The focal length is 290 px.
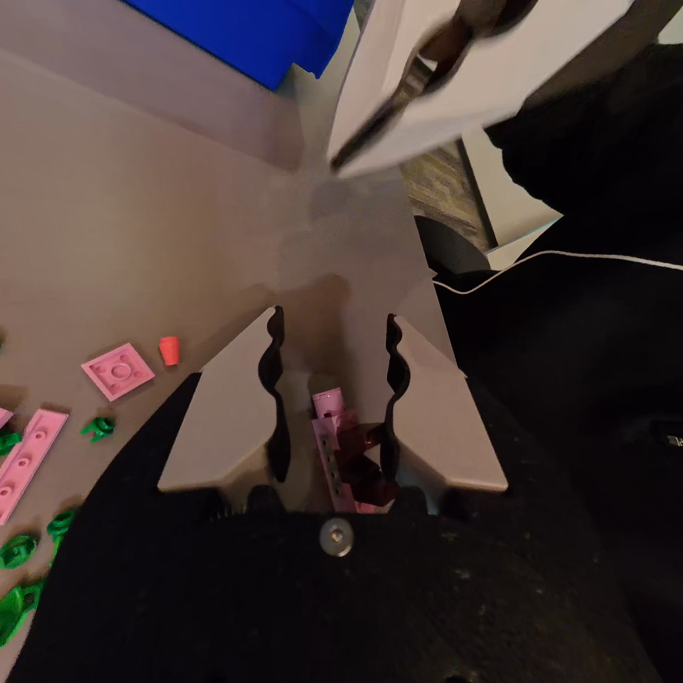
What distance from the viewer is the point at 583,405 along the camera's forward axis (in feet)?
0.726

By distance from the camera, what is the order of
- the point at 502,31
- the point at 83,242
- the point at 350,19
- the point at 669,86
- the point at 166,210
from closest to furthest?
the point at 502,31, the point at 83,242, the point at 166,210, the point at 669,86, the point at 350,19

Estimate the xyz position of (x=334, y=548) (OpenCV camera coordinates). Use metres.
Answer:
(-0.001, 0.038, 0.052)

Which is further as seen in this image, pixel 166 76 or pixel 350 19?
pixel 350 19

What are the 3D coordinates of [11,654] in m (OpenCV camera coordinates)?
(-0.091, 0.086, 0.079)

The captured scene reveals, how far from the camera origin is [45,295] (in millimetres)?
103

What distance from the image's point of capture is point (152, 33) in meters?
0.158

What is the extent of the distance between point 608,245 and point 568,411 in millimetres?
140

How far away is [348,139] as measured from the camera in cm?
9.1

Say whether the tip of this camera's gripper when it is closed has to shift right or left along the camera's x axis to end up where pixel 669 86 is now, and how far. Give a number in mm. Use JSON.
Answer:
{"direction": "right", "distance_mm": 251}

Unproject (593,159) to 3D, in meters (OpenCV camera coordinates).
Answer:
(0.229, -0.166, 0.261)

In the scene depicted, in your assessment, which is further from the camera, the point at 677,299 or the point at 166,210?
the point at 677,299

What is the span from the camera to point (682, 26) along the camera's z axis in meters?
1.579

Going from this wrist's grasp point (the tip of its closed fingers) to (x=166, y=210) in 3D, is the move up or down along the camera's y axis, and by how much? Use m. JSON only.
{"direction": "up", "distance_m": 0.049}

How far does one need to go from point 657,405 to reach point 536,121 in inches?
9.76

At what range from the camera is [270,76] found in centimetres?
19.4

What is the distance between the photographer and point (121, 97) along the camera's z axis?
0.455ft

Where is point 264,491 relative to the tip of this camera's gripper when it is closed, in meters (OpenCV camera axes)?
(-0.016, 0.045, -0.093)

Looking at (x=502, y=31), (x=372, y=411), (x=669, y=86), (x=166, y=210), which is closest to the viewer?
(x=502, y=31)

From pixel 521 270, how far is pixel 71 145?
33.5 centimetres

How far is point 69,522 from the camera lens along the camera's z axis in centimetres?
8.8

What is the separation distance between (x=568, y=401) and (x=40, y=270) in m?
0.322

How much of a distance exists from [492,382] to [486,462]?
217 mm

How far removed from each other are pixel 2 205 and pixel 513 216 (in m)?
2.797

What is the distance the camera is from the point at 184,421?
0.076 meters

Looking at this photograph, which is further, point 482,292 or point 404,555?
point 482,292

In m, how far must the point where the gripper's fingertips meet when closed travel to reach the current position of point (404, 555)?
0.117
